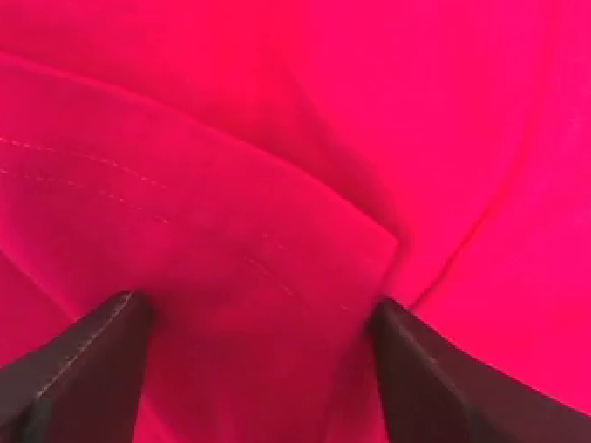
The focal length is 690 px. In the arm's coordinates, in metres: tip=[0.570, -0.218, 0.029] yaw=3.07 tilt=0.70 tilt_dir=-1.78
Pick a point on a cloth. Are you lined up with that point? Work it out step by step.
Cloth: pixel (267, 67)
Where the gripper would land if lowered vertically: (253, 312)
Offset right in the image ≈ 0.002 m
Offset up in the image ≈ 0.052 m
Image right, in the arm's axes = (cos(yaw), sin(yaw)) = (cos(3.07), sin(3.07)) = (-0.997, 0.072)
Image up, in the arm's axes = (-sin(yaw), cos(yaw)) = (-0.072, -0.997)
Move = offset right × image right + offset up × image up = 0.002 × (-0.997, 0.072) + 0.052 × (-0.072, -0.997) = (-0.006, -0.052) m
Target = tip + move = (0.570, -0.218) + (-0.006, -0.052) = (0.564, -0.270) m
Length of the move = √((-0.006)² + (-0.052)²) = 0.052 m
Lined up (within 0.02 m)? 0.052 ≥ 0.02, so no
